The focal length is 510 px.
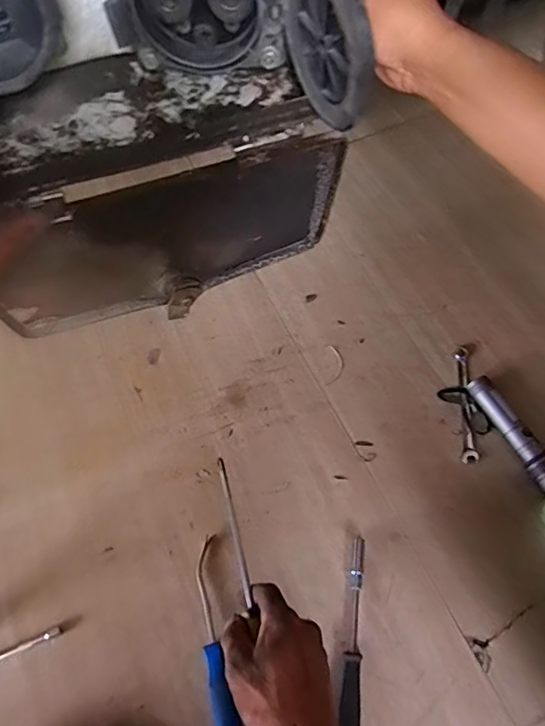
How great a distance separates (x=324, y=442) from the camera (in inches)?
23.75

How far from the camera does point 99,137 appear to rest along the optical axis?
11.63 inches

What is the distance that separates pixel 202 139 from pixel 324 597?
17.39 inches

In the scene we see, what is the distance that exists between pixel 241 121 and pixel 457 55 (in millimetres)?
173

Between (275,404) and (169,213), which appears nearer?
(169,213)

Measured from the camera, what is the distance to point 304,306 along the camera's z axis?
0.700 metres

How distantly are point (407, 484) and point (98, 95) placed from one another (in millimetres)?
474

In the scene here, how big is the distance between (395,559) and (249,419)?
225 mm

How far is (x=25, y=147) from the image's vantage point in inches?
11.32

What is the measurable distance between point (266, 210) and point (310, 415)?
0.327m

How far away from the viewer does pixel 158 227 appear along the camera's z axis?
1.032ft

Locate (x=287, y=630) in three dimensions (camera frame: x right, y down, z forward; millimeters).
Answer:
(12, 204, 392)

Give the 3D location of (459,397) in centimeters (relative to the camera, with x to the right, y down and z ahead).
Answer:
(22.3, 4.1, 61.3)

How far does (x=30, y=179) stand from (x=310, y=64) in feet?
0.531

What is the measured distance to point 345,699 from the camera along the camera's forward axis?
474mm

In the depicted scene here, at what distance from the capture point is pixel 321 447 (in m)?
0.601

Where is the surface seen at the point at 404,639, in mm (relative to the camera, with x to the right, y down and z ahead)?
(128, 266, 495)

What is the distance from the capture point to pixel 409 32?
1.162 ft

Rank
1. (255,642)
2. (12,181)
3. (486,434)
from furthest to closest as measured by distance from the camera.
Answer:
(486,434), (255,642), (12,181)

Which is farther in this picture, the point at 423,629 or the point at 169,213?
the point at 423,629

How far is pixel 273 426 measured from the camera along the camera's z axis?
2.030 ft

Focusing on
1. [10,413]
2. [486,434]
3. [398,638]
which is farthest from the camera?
[10,413]
